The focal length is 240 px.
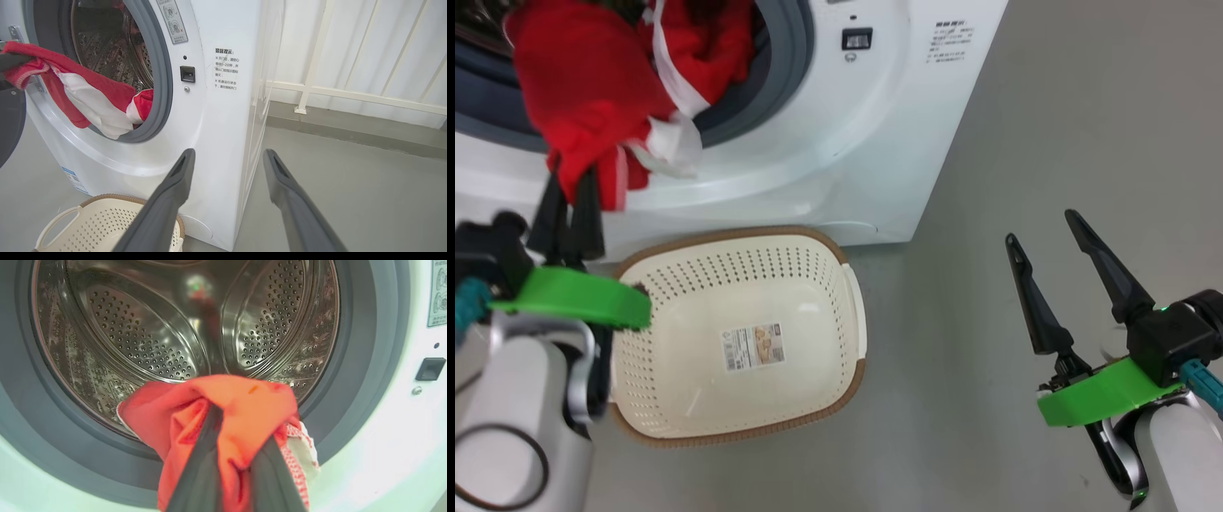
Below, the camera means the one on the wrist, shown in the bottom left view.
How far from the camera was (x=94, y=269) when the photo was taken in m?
0.462

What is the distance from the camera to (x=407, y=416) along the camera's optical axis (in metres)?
0.222

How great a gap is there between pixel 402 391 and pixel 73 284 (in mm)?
570

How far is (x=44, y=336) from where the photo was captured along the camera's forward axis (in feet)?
0.807

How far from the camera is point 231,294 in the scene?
484mm

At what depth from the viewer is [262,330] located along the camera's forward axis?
52.7 centimetres

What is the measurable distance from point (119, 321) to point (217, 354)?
0.226 m

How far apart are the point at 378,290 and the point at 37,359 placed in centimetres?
29.3

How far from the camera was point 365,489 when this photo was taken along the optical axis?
0.262 metres

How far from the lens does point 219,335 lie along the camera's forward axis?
0.529m

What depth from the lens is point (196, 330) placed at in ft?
1.726

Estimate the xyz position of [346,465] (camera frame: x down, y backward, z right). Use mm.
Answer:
(86, -253, 133)

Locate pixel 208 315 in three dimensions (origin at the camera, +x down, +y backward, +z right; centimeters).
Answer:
(-14.9, -50.8, -3.0)

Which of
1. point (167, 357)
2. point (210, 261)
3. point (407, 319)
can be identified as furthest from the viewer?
point (167, 357)

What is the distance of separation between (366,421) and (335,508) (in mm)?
121

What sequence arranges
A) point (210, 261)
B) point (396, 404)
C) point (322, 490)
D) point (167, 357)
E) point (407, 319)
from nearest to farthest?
point (407, 319), point (396, 404), point (322, 490), point (210, 261), point (167, 357)

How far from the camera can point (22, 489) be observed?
22.6 centimetres

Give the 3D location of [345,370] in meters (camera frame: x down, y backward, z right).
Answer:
(-0.014, -0.215, 0.113)

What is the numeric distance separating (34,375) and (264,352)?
0.434 m

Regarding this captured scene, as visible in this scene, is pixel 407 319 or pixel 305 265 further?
pixel 305 265

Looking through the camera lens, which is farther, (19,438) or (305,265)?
(305,265)

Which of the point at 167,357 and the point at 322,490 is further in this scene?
the point at 167,357

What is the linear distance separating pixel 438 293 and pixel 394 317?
38mm
